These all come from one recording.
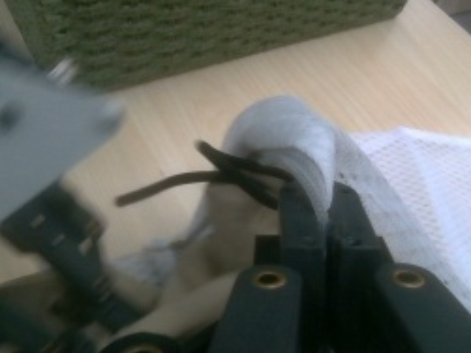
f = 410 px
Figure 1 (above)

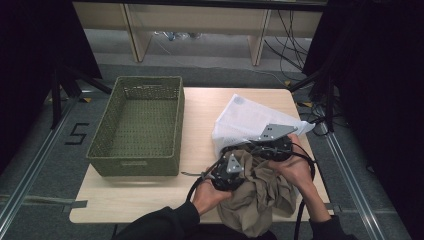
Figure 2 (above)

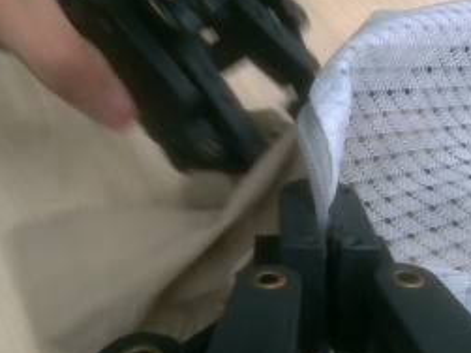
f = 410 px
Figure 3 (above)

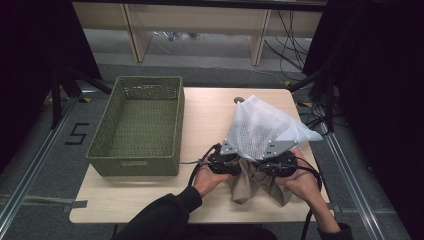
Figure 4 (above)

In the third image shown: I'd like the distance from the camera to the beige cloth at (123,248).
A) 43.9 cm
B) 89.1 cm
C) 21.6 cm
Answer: C) 21.6 cm
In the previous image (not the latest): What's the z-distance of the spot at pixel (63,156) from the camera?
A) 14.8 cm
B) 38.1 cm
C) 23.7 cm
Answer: C) 23.7 cm
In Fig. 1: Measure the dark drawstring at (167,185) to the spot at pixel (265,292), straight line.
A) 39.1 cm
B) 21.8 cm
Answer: B) 21.8 cm
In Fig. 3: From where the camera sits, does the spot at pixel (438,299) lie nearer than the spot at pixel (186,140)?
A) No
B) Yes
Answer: B) Yes
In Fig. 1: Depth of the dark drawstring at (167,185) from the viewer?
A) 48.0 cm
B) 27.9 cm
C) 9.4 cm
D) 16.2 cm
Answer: B) 27.9 cm
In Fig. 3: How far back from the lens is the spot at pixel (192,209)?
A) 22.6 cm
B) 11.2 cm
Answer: A) 22.6 cm
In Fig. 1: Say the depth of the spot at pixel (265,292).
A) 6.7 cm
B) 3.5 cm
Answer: A) 6.7 cm
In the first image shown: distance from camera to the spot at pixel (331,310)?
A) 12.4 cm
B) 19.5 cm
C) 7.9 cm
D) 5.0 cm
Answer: C) 7.9 cm
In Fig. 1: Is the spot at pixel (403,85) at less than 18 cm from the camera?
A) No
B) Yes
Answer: A) No
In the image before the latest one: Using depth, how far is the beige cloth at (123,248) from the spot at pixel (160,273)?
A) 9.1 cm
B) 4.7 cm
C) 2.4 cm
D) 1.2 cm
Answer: C) 2.4 cm
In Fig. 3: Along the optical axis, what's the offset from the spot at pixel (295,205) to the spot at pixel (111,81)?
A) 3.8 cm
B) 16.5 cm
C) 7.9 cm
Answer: A) 3.8 cm
